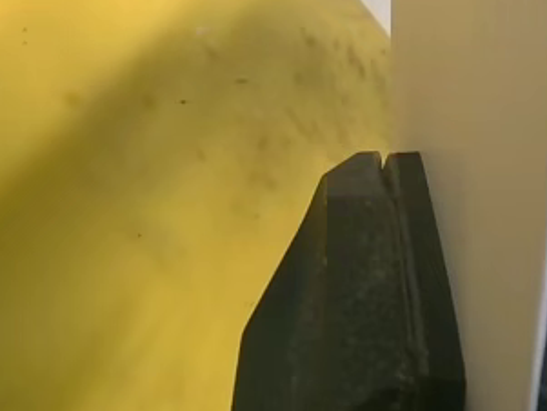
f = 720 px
Which of the spot at pixel (460, 262) and the spot at pixel (86, 184) is at the front, depth-wise?
=> That's the spot at pixel (460, 262).
What's the distance to the spot at pixel (258, 355) from the camera position?
=> About 6.5 cm.
Depth comparison between the spot at pixel (129, 239) and the spot at pixel (407, 177): which is farther?
=> That's the spot at pixel (129, 239).
Which has the larger depth value, the spot at pixel (362, 120) or the spot at pixel (400, 179)?
=> My answer is the spot at pixel (362, 120).
